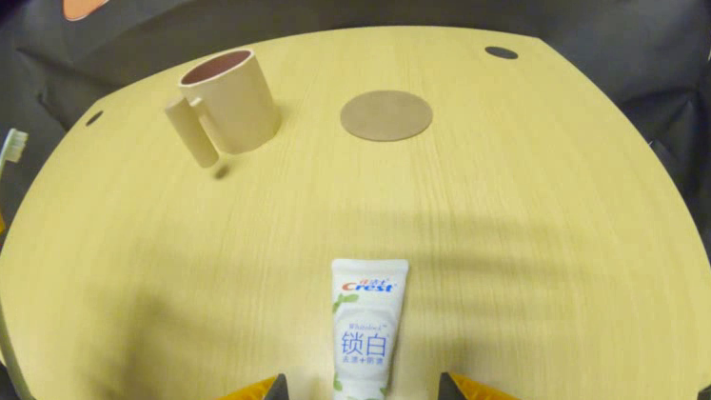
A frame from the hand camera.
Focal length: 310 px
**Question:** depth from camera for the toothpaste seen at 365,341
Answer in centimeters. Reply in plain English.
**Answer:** Measured from the camera, the toothpaste seen at 365,341 is 14.1cm away.

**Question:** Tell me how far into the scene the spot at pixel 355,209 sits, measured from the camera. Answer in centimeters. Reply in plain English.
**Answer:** The estimated depth of the spot at pixel 355,209 from the camera is 23.4cm.

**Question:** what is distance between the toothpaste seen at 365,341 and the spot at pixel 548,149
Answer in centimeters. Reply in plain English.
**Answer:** Taking depth into account, the toothpaste seen at 365,341 and the spot at pixel 548,149 are 26.1cm apart.

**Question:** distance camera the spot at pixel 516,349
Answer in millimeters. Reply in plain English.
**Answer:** Measured from the camera, the spot at pixel 516,349 is 149mm away.

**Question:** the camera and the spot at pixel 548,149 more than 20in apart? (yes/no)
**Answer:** no

